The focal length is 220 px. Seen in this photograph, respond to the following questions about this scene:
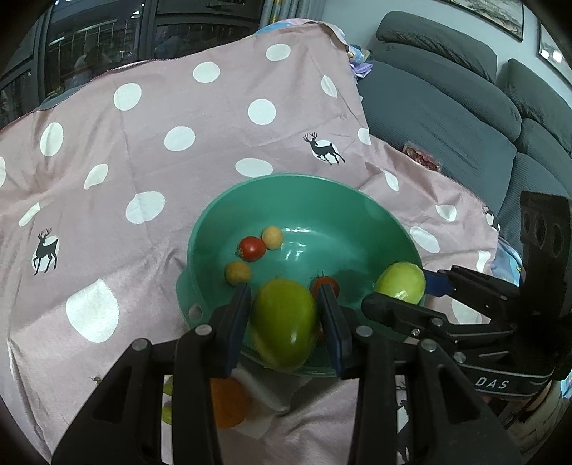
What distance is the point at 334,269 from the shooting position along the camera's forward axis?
25.6 cm

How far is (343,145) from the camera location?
0.51 metres

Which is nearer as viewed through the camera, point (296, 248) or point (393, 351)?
point (393, 351)

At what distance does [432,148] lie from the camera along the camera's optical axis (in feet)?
1.64

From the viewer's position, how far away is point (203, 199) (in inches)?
12.11

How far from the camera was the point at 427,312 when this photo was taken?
0.319 feet

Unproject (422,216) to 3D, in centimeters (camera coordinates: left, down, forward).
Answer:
(-29.3, -3.5, 40.7)

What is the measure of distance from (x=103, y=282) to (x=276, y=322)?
19.1 cm

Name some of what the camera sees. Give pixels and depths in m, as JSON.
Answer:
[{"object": "bowl", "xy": [357, 203], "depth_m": 0.246}]

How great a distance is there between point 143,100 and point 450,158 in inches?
32.00

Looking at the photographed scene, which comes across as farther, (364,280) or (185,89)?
(185,89)

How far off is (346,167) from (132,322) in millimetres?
494

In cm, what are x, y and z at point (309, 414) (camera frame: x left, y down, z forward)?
(-1.7, 13.0, 11.6)

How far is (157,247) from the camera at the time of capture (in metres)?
0.20

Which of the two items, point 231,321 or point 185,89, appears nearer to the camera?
point 231,321

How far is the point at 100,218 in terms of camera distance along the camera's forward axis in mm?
244

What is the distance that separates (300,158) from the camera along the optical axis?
0.45 meters

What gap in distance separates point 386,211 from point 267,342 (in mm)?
192
